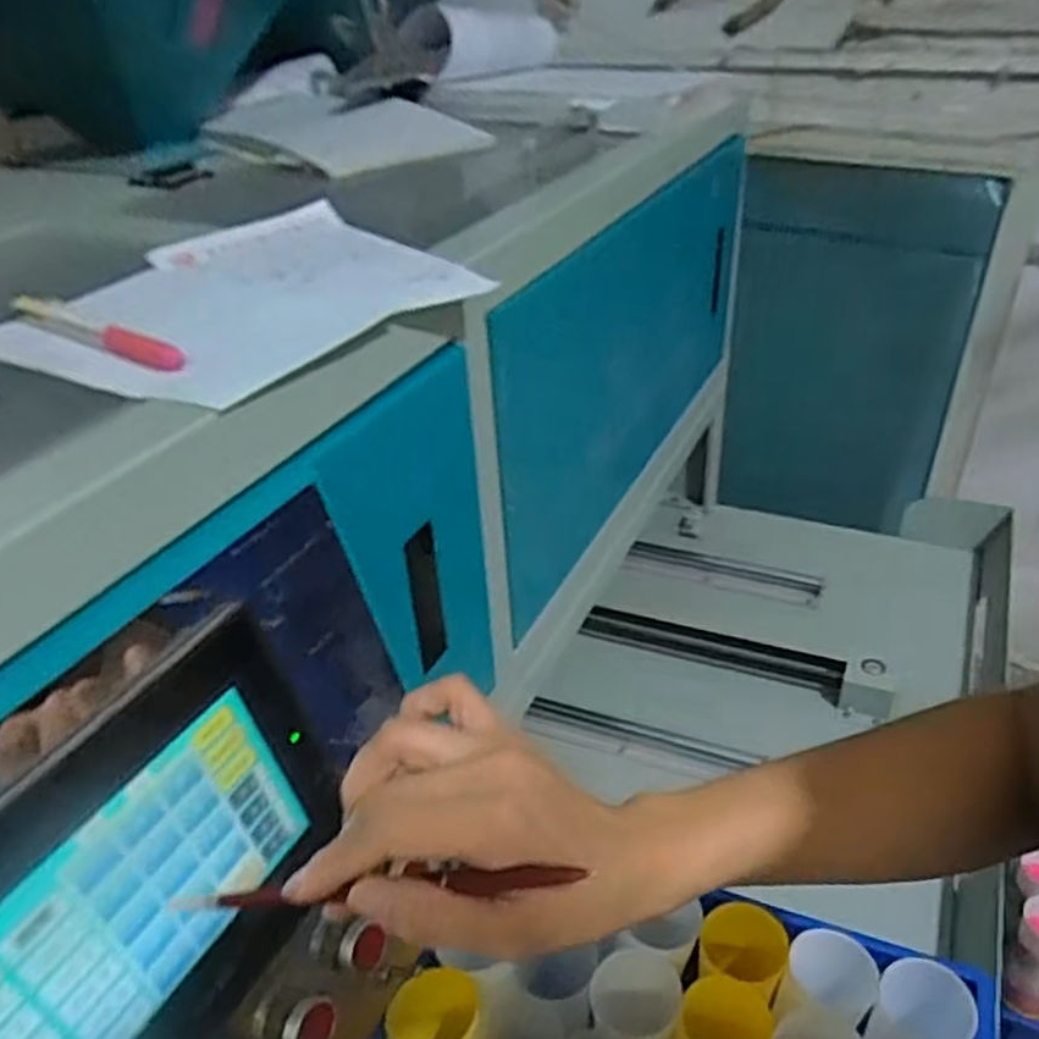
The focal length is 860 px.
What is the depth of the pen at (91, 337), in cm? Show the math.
Opposite edges: (12, 303), (186, 364)
Physical size across the view ~ 9.2 cm
Size in pixels = sqrt((186 - 12)**2 + (364 - 303)**2) = 184 px
Depth = focal length * physical size / size in pixels = 860 * 9.2 / 184 = 43.0 cm
